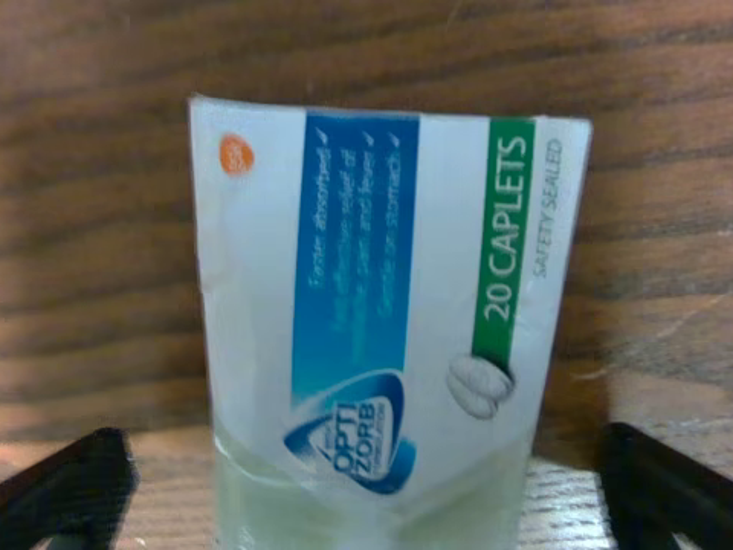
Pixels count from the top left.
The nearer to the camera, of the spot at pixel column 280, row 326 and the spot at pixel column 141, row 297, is the spot at pixel column 280, row 326.
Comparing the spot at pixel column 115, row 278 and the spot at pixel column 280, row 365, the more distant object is the spot at pixel column 115, row 278.
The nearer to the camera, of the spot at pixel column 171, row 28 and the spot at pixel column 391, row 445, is the spot at pixel column 391, row 445.
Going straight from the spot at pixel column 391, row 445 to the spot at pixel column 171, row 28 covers 0.080m.
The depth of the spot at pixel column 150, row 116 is 0.091m.
